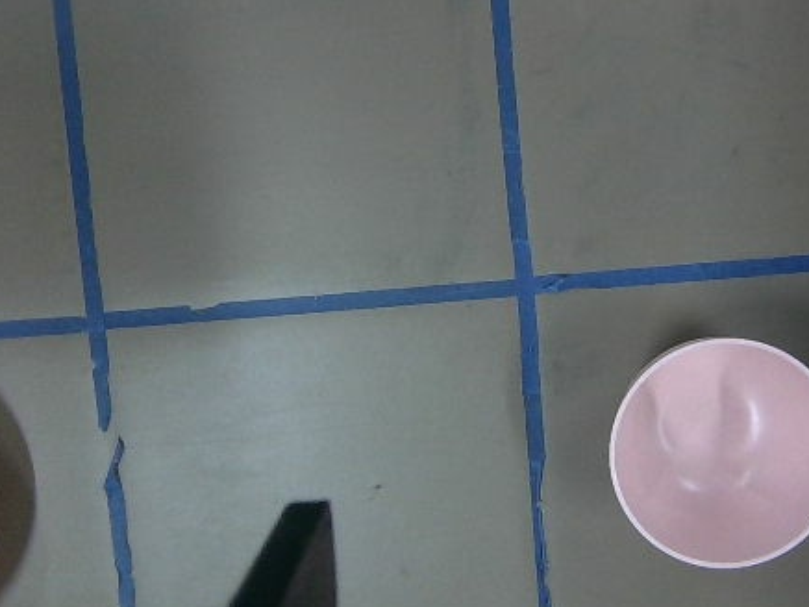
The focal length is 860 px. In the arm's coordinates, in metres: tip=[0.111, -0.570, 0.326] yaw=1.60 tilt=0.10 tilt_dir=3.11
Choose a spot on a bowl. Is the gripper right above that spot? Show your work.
Bowl: pixel (726, 445)
Going straight down, the gripper lands at: (550, 306)
Error right in the image ≈ 0.098 m
Error up in the image ≈ -0.081 m
Image right, in the arm's axes = (cos(yaw), sin(yaw)) = (cos(1.60), sin(1.60)) = (-0.029, 1.000)
Image up, in the arm's axes = (-sin(yaw), cos(yaw)) = (-1.000, -0.029)
Move = error right × image right + error up × image up = 0.098 × (-0.029, 1.000) + (-0.081) × (-1.000, -0.029) = (0.078, 0.100) m
New position = tip + move = (0.111, -0.570) + (0.078, 0.100) = (0.189, -0.470) m
Distance to move = √(0.078² + 0.100²) = 0.127 m
Lined up (within 0.02 m)? 0.127 ≥ 0.02, so no
